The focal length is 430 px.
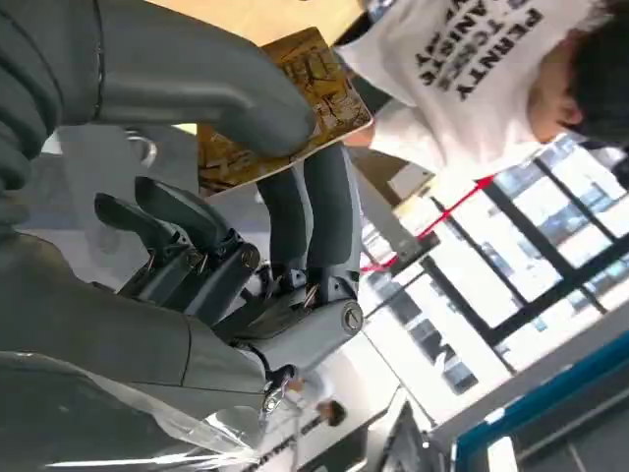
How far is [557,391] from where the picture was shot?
3.034 metres

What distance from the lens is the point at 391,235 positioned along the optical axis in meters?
2.937

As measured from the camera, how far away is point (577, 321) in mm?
3355

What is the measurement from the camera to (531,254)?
3460 mm

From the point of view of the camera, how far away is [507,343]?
3.461 metres

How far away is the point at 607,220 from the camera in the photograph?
3234 mm

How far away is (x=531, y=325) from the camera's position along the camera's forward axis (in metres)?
3.428

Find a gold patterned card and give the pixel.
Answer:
[333, 88]

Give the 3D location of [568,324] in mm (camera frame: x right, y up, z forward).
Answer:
(2028, -711, 3372)

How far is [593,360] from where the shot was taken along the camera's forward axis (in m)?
2.953
